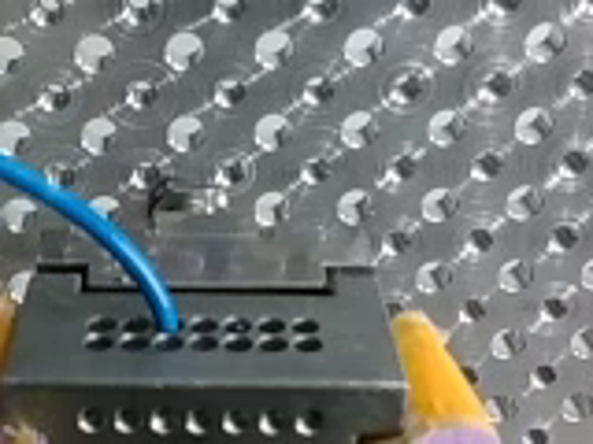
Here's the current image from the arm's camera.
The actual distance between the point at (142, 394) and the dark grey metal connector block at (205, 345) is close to 0.9 cm.
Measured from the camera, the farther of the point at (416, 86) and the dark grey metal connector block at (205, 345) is the point at (416, 86).
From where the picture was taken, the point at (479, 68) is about 25.4 cm away.
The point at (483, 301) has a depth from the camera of 28.4 cm.
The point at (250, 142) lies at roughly 25.7 cm from the camera.
